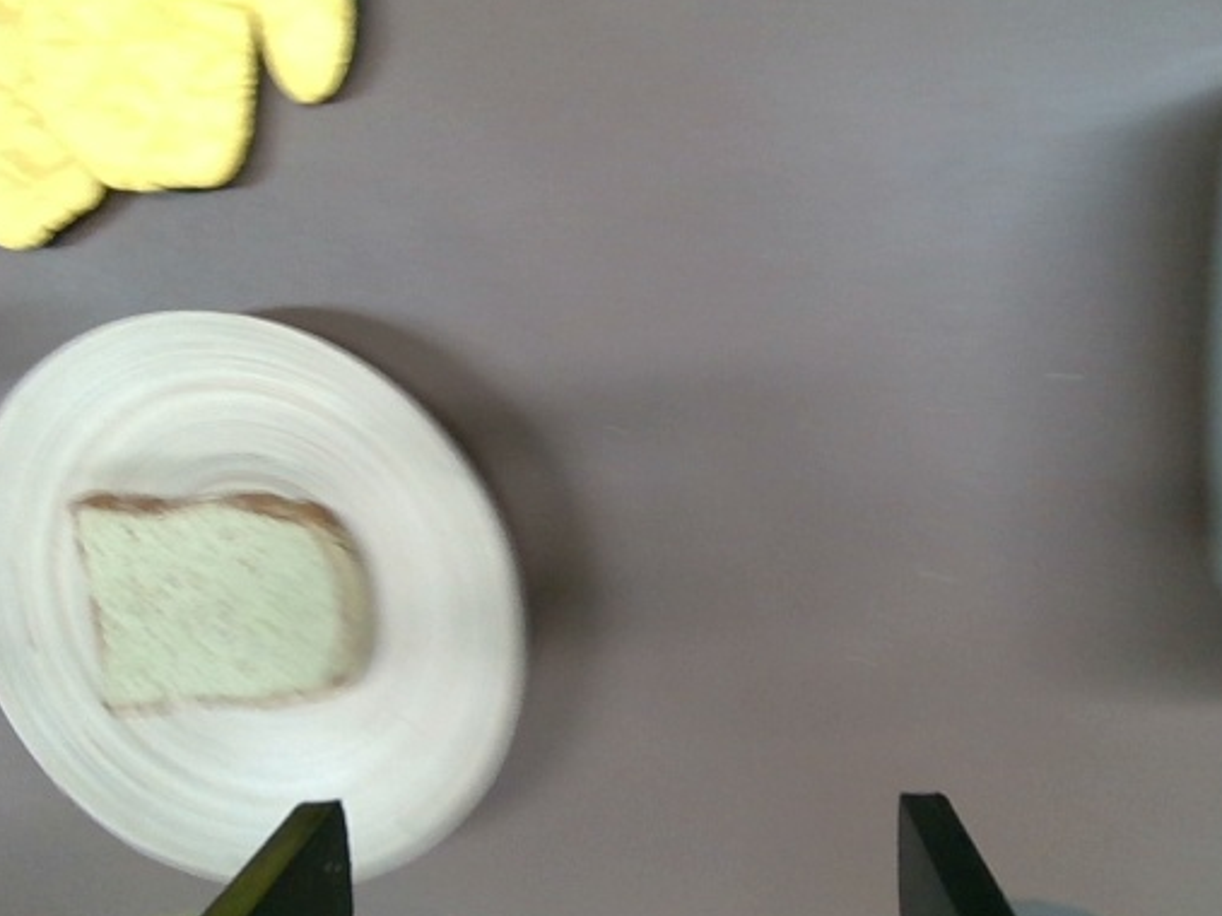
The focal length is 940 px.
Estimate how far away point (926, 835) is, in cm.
13.2
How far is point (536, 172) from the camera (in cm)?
43.3
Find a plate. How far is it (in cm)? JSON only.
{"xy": [162, 403], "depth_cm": 44.6}
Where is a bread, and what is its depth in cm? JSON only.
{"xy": [232, 596], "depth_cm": 46.1}
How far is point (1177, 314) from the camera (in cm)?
40.4
